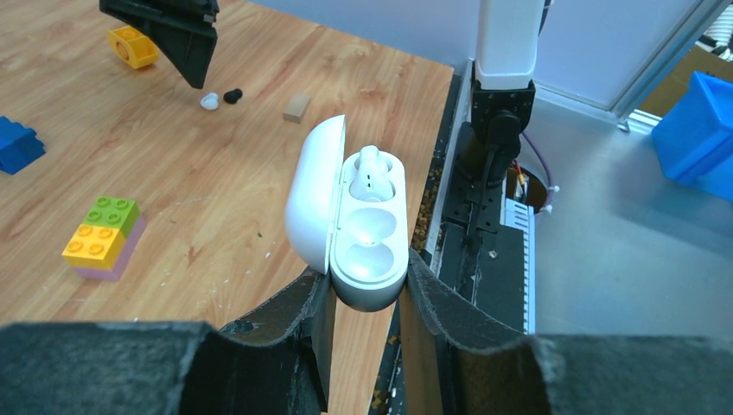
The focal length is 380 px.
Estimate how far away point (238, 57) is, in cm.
57.0
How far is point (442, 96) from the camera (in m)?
0.62
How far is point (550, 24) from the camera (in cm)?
63.1
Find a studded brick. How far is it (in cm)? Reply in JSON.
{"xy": [104, 235], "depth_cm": 31.0}
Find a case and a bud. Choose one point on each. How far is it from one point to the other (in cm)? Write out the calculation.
Case: at (363, 216), depth ≈ 12.2 cm
Bud: at (372, 169), depth ≈ 12.9 cm
Offset in the image plane ≈ 1.6 cm
Depth offset = 12.9 − 12.2 = 0.7 cm
Straight-line distance = √(offset in the image plane² + depth offset²) = √(1.6² + 0.7²) = 1.7 cm
